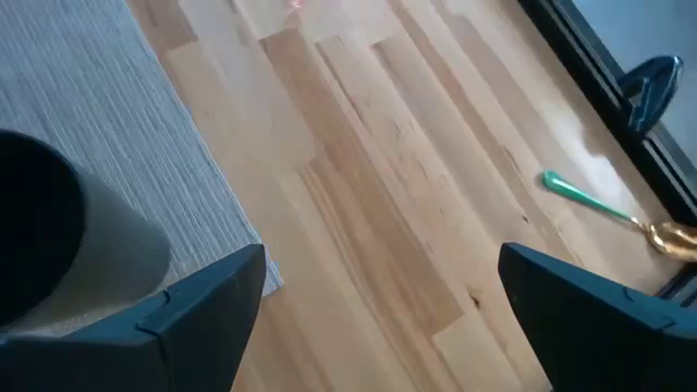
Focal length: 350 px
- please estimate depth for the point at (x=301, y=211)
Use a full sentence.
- The point at (x=301, y=211) lies at roughly 27.8 centimetres from the camera.
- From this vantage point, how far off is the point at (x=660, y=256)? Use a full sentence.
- The camera depth at the point at (x=660, y=256) is 33.5 centimetres.
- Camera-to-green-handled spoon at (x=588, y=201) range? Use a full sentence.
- From the viewpoint of this photo, the green-handled spoon at (x=588, y=201) is 33.3 centimetres away.
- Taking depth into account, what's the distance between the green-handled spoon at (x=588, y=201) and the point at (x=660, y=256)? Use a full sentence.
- The Euclidean distance from the green-handled spoon at (x=588, y=201) to the point at (x=660, y=256) measures 8.9 centimetres.
